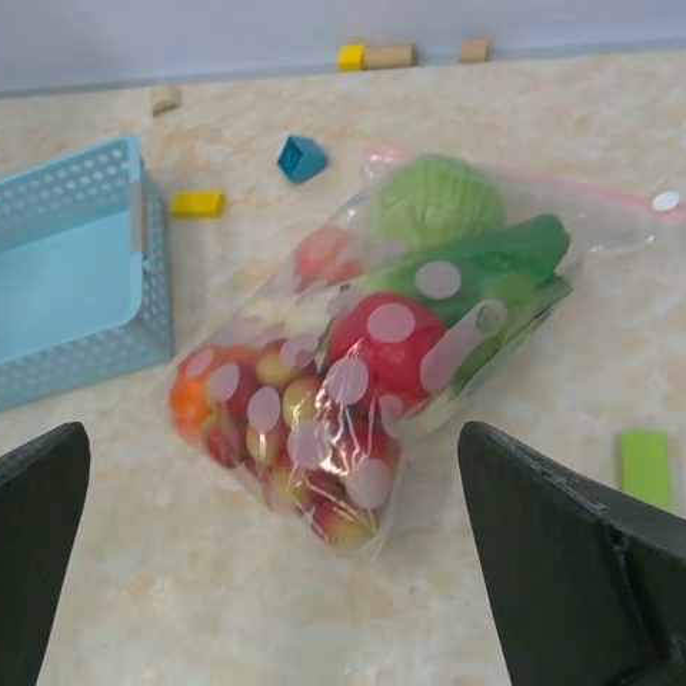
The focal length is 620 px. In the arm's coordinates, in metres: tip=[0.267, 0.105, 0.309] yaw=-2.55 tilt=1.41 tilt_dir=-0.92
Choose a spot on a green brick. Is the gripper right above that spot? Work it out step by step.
Green brick: pixel (640, 443)
Where the gripper would land: (419, 605)
Error right in the image: about 0.149 m
Error up in the image: about 0.085 m
Image right, in the arm's axes = (cos(yaw), sin(yaw)) = (cos(-2.55), sin(-2.55)) = (-0.830, -0.558)
Image up, in the arm's axes = (-sin(yaw), cos(yaw)) = (0.558, -0.830)
Move = error right * image right + error up * image up = 0.149 * (-0.830, -0.558) + 0.085 * (0.558, -0.830) = (-0.076, -0.154) m
Target = tip + move = (0.267, 0.105) + (-0.076, -0.154) = (0.191, -0.049) m
Length of the move = sqrt((-0.076)^2 + (-0.154)^2) = 0.172 m
Lined up (within 0.02 m)? 0.172 >= 0.02, so no
